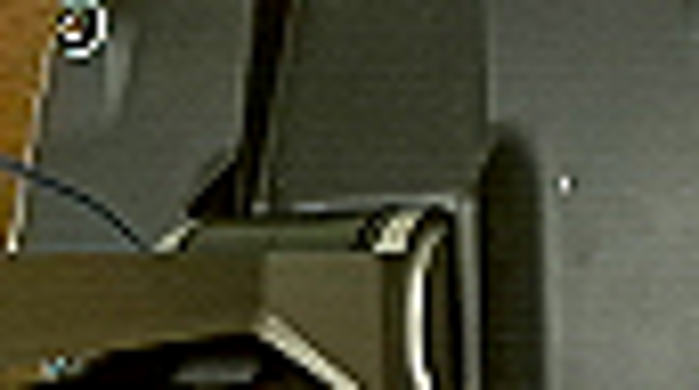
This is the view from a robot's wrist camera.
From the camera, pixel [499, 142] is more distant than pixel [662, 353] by 6.3 cm.
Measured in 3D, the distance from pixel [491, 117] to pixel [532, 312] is 12.2 cm.
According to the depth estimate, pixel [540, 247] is 41.8 cm from the camera.
